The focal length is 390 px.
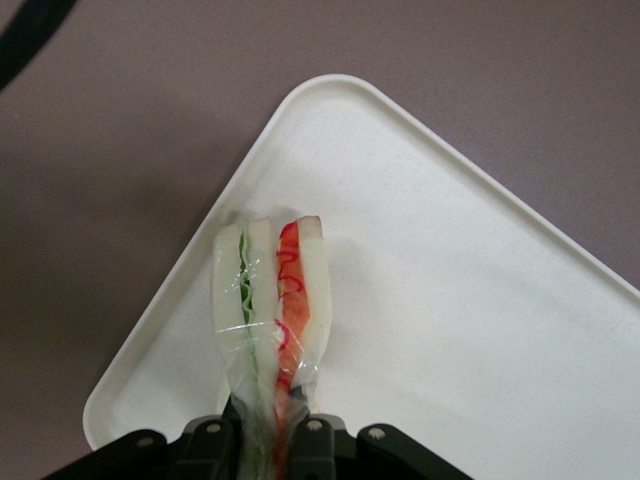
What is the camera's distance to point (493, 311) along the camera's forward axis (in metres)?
0.229

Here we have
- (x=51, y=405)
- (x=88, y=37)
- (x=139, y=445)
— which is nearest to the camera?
(x=139, y=445)

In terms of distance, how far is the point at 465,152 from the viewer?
21.7cm

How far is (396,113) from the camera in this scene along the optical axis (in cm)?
21.1

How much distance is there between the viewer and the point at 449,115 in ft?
0.702

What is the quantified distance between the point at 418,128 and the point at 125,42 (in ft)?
0.543

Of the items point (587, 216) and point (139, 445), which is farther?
point (587, 216)

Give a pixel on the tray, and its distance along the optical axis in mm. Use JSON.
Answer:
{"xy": [450, 330], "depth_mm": 231}

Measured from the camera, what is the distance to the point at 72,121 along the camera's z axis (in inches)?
8.44

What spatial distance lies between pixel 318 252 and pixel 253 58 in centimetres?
12.3

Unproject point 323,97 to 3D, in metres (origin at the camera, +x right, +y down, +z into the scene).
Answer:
(0.000, -0.081, 0.212)

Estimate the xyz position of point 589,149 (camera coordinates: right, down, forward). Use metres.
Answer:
(0.150, -0.054, 0.217)

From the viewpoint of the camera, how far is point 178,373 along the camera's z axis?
0.235 meters

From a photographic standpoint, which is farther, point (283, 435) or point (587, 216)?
point (587, 216)

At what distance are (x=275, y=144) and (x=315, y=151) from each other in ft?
0.074

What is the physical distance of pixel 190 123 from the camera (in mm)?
215

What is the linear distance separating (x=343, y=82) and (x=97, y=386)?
0.228 metres

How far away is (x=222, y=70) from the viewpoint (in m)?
0.211
